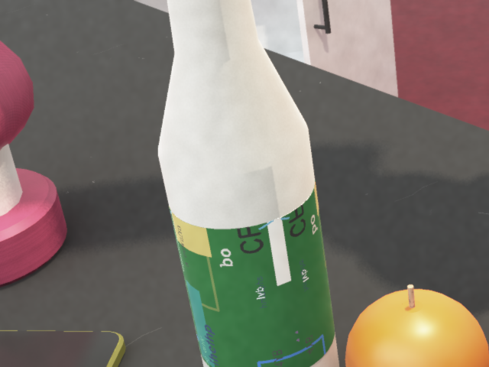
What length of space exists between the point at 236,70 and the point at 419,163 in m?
0.301

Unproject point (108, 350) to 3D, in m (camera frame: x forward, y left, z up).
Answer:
(0.501, 0.068, -0.084)

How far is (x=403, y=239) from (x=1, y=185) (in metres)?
0.235

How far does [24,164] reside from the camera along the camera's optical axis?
0.725 m

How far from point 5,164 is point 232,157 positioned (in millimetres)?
257

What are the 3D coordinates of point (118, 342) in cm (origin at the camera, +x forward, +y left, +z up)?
(50.5, 6.4, -8.1)

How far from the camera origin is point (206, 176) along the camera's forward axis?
14.51 inches

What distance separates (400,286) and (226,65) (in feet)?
0.692

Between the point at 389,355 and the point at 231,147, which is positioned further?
the point at 389,355

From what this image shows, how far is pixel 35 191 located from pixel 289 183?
0.892ft

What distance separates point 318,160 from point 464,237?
0.450ft

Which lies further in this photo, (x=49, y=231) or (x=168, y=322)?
(x=49, y=231)

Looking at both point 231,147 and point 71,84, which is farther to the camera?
point 71,84

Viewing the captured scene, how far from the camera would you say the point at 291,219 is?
0.384 metres

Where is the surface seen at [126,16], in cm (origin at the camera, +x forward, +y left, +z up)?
(99.1, 11.8, 16.6)

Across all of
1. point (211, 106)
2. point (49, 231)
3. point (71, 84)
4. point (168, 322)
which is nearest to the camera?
point (211, 106)

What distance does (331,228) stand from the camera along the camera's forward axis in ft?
1.923

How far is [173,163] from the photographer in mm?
377

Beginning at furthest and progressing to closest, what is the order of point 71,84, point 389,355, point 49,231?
point 71,84, point 49,231, point 389,355

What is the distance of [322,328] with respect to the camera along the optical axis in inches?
16.40

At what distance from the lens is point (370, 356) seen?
1.343 ft

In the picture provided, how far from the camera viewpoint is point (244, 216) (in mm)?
375

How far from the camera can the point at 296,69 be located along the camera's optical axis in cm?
80.5
